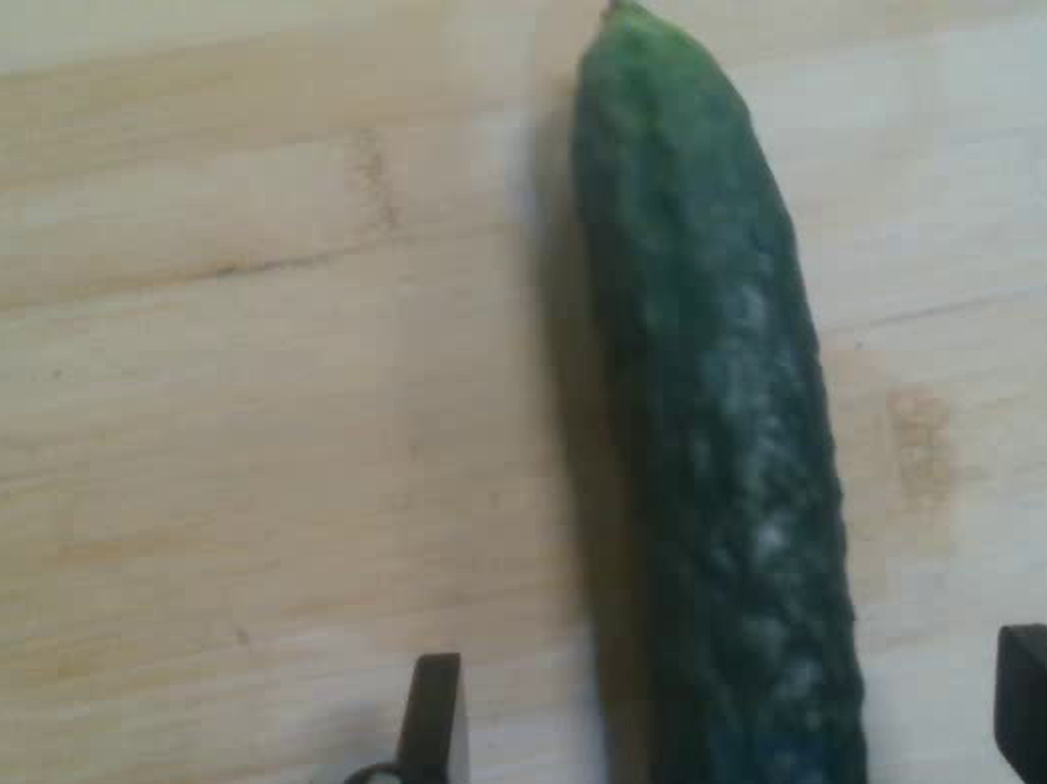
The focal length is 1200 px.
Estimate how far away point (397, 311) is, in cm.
22.7
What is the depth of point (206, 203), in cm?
22.8
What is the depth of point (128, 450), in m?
0.220
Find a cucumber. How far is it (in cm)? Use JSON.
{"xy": [705, 327], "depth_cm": 19.5}
